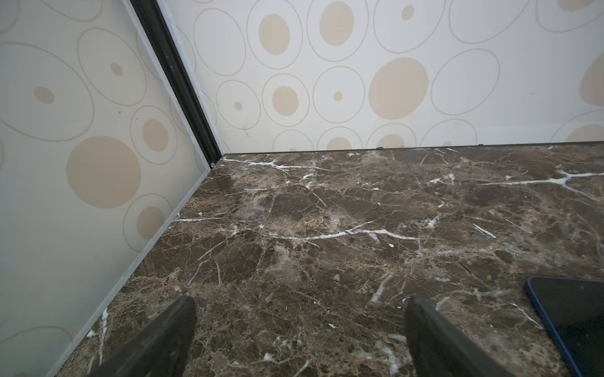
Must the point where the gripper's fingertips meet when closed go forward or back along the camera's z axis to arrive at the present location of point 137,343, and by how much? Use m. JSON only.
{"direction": "back", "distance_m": 0.027}

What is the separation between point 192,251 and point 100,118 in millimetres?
237

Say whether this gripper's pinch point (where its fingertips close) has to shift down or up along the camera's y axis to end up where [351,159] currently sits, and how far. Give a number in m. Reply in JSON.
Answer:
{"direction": "up", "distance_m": 0.106}

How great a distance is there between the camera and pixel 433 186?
339 millimetres

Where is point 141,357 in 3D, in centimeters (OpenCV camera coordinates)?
(-4.8, 4.8, 6.4)

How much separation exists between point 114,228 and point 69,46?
0.811ft

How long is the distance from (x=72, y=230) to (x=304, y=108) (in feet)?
1.383

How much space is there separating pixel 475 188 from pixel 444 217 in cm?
8.2

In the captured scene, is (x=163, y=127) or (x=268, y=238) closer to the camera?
(x=268, y=238)

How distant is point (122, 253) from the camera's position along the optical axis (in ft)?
1.152

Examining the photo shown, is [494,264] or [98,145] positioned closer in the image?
[494,264]

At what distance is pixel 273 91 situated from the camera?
0.446 metres

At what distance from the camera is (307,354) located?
0.671 feet

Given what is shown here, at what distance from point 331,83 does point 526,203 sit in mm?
352

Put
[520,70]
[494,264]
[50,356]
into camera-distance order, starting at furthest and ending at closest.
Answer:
[520,70], [50,356], [494,264]

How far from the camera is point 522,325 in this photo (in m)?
0.196

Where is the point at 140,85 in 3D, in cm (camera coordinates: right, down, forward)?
(-28.9, -17.6, 38.3)

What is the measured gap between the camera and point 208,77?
1.483ft

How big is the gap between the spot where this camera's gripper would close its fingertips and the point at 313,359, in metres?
0.148

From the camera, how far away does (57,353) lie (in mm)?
270

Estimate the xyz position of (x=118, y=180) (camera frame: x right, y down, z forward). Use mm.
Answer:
(-297, -12, 347)

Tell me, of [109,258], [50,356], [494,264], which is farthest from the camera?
[109,258]

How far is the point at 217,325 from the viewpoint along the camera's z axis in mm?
236

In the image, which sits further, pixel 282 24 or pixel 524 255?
pixel 282 24

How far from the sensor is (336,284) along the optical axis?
24.9 cm

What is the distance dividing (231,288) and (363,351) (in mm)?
161

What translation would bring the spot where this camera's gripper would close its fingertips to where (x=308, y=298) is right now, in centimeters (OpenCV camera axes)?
(1.2, 6.7, 14.8)
